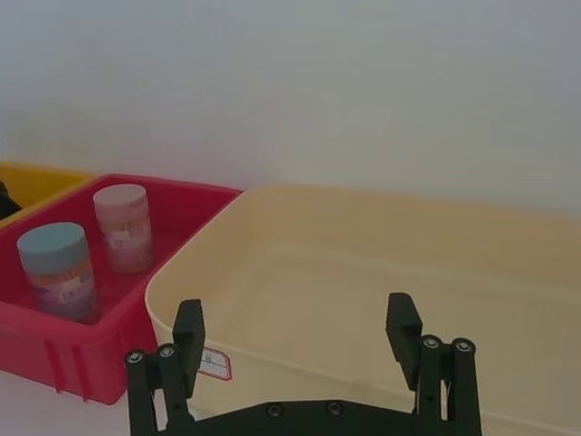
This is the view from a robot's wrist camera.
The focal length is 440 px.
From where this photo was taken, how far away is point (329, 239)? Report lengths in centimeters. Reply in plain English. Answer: As far as I can tell, point (329, 239) is 47.3 centimetres from the camera.
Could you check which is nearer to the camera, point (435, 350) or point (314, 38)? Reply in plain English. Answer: Between point (435, 350) and point (314, 38), the one that comes first in depth is point (435, 350).
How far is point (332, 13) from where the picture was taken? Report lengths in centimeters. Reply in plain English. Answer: In this image, the depth of point (332, 13) is roughly 37.9 centimetres.
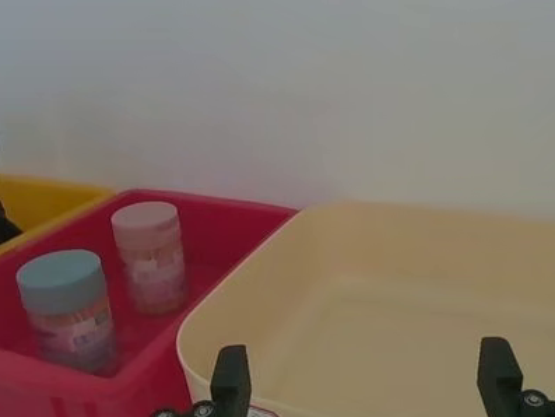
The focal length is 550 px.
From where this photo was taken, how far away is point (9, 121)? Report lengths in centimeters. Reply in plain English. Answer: As far as I can tell, point (9, 121) is 59.5 centimetres from the camera.
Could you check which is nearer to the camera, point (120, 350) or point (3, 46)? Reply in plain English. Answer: Between point (120, 350) and point (3, 46), the one that comes first in depth is point (120, 350).
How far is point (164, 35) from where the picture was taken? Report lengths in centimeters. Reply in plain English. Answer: In this image, the depth of point (164, 35) is roughly 48.5 centimetres.
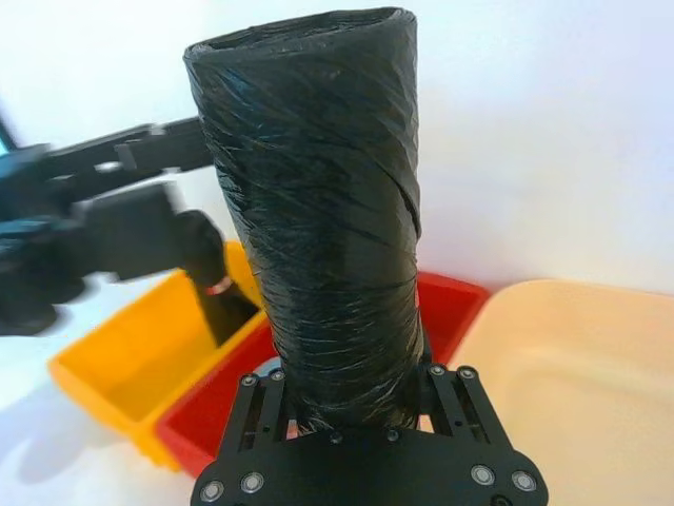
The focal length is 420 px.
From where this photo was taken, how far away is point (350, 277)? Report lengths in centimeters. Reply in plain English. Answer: As far as I can tell, point (350, 277) is 9.5 centimetres from the camera.
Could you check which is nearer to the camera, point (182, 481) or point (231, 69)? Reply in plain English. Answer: Between point (182, 481) and point (231, 69), the one that comes first in depth is point (231, 69).
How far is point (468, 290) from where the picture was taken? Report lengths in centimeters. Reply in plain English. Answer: In this image, the depth of point (468, 290) is roughly 36.8 centimetres.
